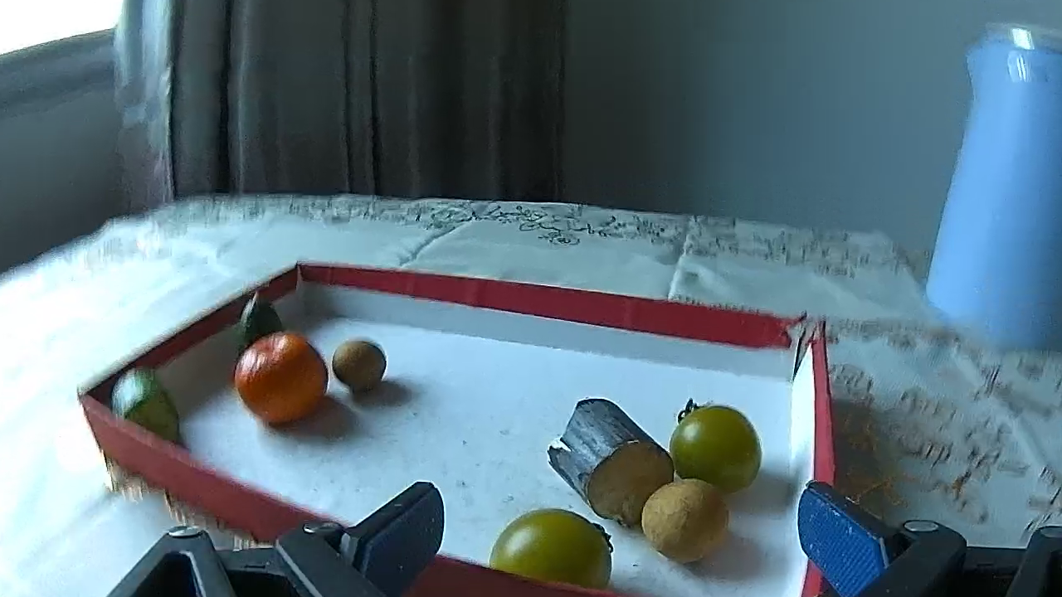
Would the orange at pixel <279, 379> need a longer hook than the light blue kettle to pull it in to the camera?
no
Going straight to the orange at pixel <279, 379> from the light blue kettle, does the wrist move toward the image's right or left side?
left
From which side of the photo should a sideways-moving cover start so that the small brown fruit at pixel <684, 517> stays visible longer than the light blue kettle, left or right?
right
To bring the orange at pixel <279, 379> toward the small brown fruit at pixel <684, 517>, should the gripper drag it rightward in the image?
yes
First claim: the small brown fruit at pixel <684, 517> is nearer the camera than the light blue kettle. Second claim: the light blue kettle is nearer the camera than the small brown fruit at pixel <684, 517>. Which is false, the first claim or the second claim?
the second claim
